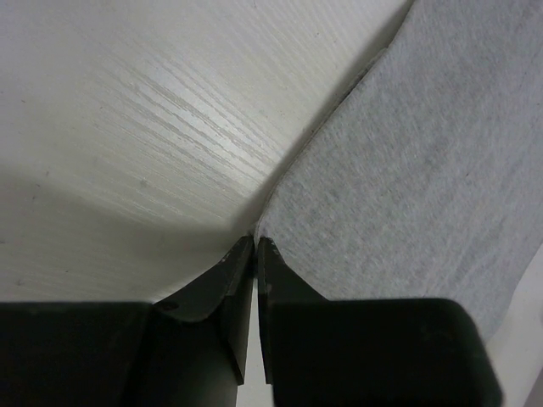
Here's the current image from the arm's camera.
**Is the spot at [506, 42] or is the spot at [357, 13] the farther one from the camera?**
The spot at [506, 42].

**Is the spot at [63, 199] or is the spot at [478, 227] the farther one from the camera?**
The spot at [478, 227].

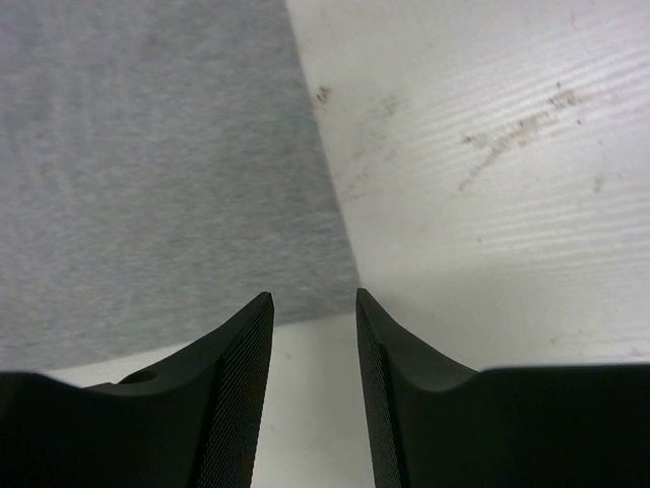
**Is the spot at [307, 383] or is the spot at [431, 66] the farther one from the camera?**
The spot at [307, 383].

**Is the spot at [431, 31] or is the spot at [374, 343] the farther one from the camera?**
The spot at [431, 31].

